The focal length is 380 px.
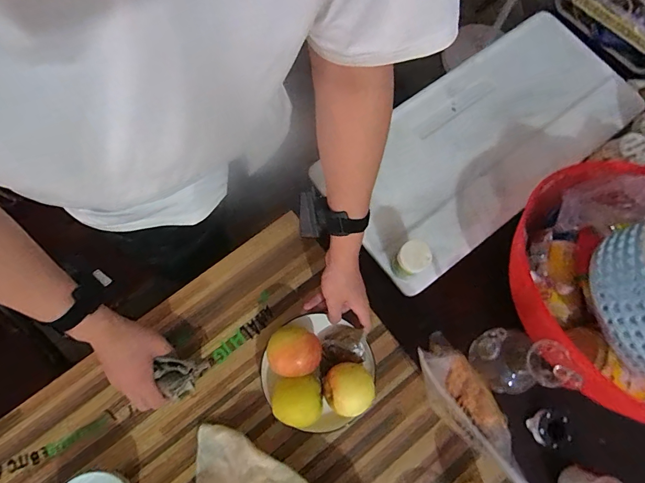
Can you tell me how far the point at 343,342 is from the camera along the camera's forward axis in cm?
59.2

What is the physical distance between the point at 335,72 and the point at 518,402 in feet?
2.21

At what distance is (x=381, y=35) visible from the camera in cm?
31.0

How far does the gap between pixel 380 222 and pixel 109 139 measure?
46.1 centimetres

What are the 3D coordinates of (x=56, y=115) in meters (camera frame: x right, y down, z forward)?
(-0.185, -0.088, 0.270)

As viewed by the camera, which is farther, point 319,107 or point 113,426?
point 113,426

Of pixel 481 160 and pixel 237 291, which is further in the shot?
pixel 481 160

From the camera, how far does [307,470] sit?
1.830ft

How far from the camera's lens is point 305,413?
54.0 cm

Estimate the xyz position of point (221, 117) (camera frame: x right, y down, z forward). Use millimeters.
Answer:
(-92, -114, 353)

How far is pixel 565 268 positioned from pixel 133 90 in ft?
2.10

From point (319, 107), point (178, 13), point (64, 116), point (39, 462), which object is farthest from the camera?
point (39, 462)

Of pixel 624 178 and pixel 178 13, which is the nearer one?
pixel 178 13

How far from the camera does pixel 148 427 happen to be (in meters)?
0.59

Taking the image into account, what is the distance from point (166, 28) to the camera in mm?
247

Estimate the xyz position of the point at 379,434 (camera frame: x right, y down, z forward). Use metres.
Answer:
(0.090, 0.304, 0.598)

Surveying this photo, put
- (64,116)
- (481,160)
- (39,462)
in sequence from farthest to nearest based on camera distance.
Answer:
(481,160) → (39,462) → (64,116)

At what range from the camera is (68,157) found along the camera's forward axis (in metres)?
0.31

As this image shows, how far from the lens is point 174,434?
58.9 cm

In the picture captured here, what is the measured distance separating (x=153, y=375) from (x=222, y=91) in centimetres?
40.6

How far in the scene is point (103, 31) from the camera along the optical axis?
0.23 m

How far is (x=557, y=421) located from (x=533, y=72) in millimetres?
667

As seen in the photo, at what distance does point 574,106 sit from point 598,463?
0.65m
